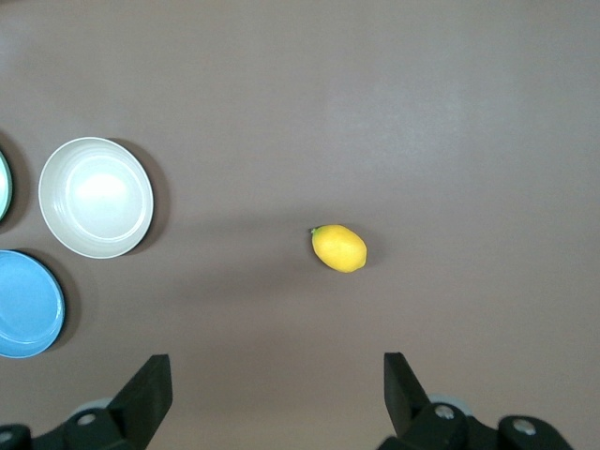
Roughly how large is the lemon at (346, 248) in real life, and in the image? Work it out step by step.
Actual span ≈ 7.8 cm
Opposite edges: (313, 248), (366, 248)
Span in pixels = 366 − 313 = 53 px
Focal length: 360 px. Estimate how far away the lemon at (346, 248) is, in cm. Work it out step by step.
Depth = focal length × actual span ÷ span in pixels = 360 × 7.8 ÷ 53 = 53.0 cm
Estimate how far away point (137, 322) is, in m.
0.638
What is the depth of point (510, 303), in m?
0.561
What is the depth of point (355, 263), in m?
0.532
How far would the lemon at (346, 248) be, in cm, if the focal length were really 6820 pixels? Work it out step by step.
Depth = focal length × actual span ÷ span in pixels = 6820 × 7.8 ÷ 53 = 1003.7 cm
